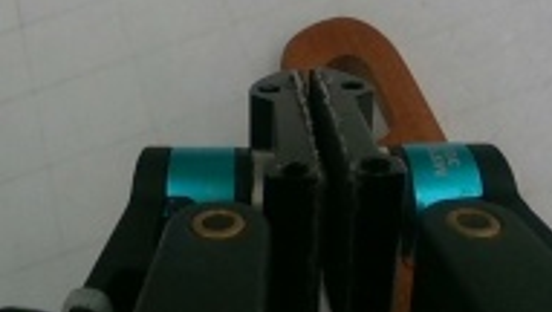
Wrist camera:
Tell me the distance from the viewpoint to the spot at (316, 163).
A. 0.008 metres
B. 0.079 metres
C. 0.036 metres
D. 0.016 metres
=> B
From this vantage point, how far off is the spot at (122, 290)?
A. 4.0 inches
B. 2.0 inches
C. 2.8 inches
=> C
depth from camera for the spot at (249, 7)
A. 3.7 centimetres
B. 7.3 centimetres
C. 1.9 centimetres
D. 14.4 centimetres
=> D
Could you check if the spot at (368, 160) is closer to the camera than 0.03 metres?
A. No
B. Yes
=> A
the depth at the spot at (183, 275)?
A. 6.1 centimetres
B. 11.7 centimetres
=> A
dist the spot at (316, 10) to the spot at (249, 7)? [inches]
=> 0.6 inches
